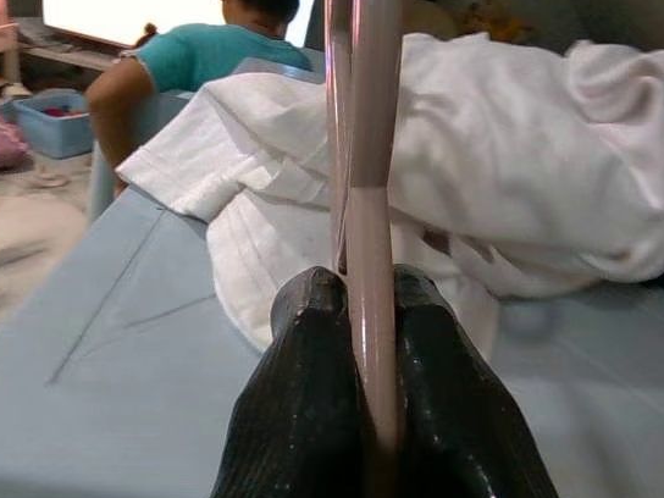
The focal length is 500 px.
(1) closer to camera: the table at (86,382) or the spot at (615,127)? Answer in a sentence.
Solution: The table at (86,382) is in front.
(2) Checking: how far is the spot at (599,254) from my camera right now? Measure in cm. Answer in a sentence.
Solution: Its depth is about 23.9 cm.
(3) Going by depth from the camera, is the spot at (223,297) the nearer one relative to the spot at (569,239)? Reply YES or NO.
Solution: YES.
